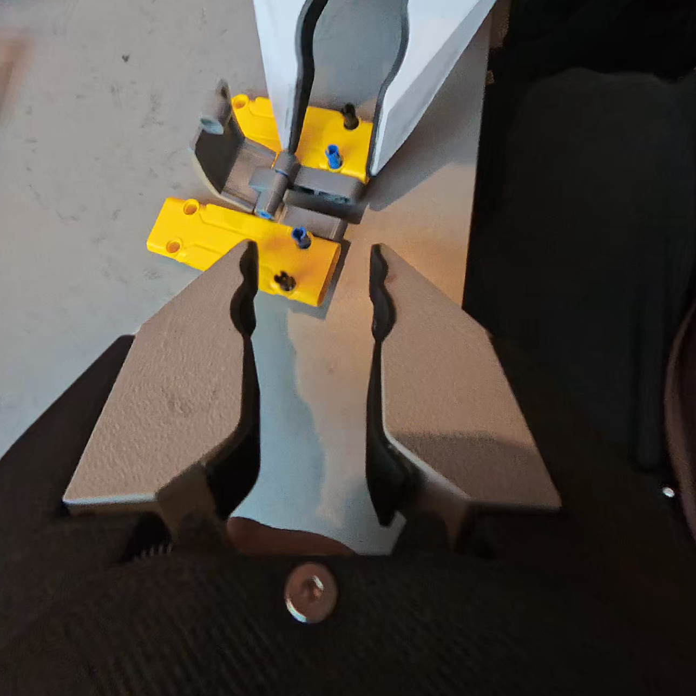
Question: distance the point at column 396, row 186 and the point at column 626, row 404
(1) 120 millimeters
(2) 179 millimeters
Answer: (2) 179 millimeters

Question: distance the grey table near column 66, row 308 and the point at column 293, row 464
(1) 424 millimeters
(2) 114 millimeters
(3) 220 millimeters
Answer: (2) 114 millimeters

Question: distance the small brick assembly near column 262, row 196 and the point at column 585, row 57
(1) 1228 millimeters
(2) 772 millimeters
(3) 1956 millimeters
(4) 485 millimeters
Answer: (2) 772 millimeters

Question: distance the point at column 620, row 371 and the point at column 144, row 551
(1) 132 millimeters
(2) 254 millimeters
Answer: (2) 254 millimeters

Question: Is the grey table near column 66, row 308 nearer the camera than the small brick assembly near column 262, row 196, or is it the reverse?
(1) the grey table
(2) the small brick assembly
Answer: (2) the small brick assembly

Question: does the point at column 585, row 57 exceed 400 millimeters in distance from the camera
(1) No
(2) Yes
Answer: (2) Yes

Question: Looking at this photo, is the point at column 320, row 10 farther from the camera than the point at column 144, row 551?
(1) No
(2) Yes
Answer: (2) Yes

